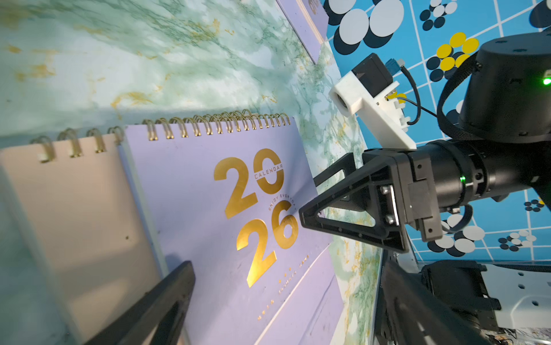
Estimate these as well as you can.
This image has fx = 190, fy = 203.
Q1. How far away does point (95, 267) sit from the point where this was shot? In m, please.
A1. about 0.082 m

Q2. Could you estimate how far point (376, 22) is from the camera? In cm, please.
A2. about 51.3 cm

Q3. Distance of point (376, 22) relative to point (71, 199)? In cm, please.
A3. about 65.6 cm

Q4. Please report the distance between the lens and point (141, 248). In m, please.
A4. about 0.093 m

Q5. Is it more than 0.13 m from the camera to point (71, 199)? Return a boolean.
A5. false

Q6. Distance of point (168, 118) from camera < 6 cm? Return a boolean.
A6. false

